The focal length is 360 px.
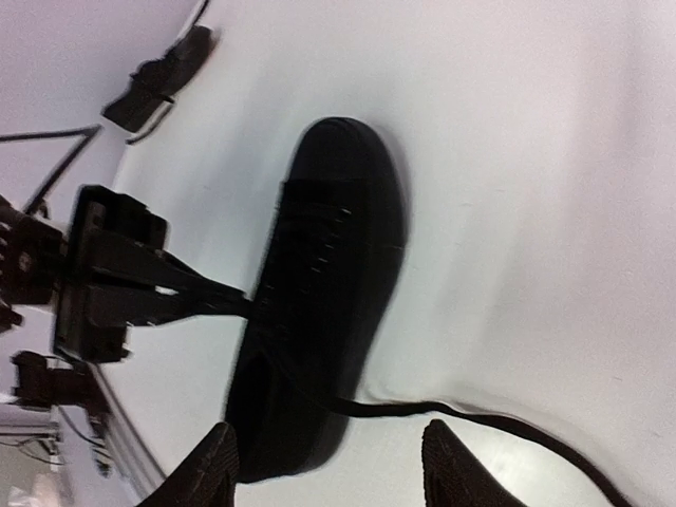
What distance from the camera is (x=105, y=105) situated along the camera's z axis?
1.773 feet

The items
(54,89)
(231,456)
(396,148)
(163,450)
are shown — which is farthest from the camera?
(54,89)

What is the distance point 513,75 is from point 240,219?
260 millimetres

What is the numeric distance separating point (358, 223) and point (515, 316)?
0.343 feet

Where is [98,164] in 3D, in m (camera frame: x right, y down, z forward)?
(-0.428, -0.167, 0.567)

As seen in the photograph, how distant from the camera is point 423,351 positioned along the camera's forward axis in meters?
0.209

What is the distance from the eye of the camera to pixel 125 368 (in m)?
0.439

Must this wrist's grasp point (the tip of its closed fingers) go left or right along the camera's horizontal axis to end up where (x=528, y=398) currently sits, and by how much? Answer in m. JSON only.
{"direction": "right", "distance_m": 0.105}

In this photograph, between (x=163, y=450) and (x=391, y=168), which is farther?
(x=163, y=450)

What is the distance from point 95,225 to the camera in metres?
0.175

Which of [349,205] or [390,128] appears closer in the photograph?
[349,205]

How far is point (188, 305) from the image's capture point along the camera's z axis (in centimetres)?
16.8

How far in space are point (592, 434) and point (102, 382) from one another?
1.961 feet

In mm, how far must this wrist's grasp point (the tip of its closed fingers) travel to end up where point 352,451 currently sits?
153

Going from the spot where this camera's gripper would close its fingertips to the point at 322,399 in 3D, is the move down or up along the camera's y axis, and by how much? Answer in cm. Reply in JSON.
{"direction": "down", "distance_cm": 3.6}

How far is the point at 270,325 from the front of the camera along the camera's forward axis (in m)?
0.218

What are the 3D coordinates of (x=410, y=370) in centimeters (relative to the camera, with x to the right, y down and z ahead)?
(4.9, 7.1, 21.2)

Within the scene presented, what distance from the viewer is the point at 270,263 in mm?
231

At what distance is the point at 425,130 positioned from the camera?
235 mm

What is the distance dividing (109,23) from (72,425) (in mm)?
780

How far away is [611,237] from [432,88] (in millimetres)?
157

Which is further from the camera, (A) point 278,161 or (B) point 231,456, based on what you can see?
(A) point 278,161

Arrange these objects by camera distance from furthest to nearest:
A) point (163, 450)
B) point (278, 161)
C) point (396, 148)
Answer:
point (163, 450)
point (278, 161)
point (396, 148)

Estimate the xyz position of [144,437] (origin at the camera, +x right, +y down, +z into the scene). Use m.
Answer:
(-0.240, 0.236, 0.387)

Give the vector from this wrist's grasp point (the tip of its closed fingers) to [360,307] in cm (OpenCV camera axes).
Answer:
(1.5, -2.0, 11.4)

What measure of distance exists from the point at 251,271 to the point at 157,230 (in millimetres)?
107

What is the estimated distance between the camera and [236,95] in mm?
387
